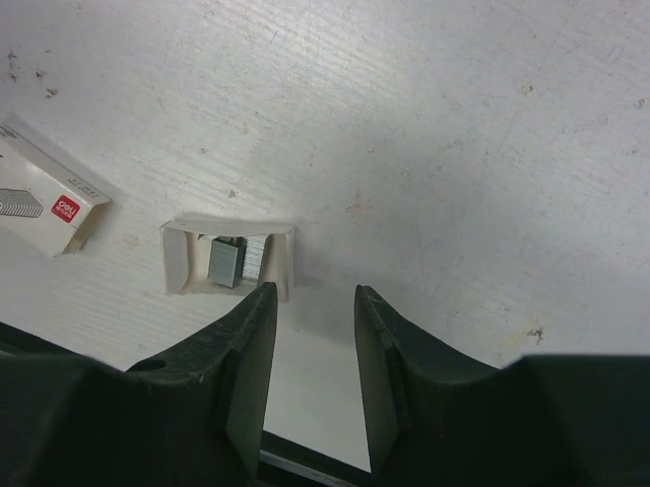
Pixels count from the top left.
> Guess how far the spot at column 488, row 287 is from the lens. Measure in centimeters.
~17.3 cm
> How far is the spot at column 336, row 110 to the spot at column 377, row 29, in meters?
~0.032 m
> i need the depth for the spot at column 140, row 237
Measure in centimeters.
~17.5 cm
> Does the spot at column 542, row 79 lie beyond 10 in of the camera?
nope
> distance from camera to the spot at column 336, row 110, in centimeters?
~15.5 cm
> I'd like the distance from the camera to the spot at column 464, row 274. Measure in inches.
~6.8 in
